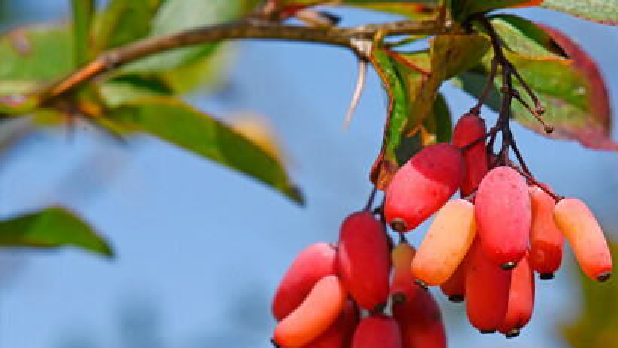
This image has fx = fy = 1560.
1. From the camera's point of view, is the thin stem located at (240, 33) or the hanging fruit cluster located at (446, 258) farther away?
The thin stem
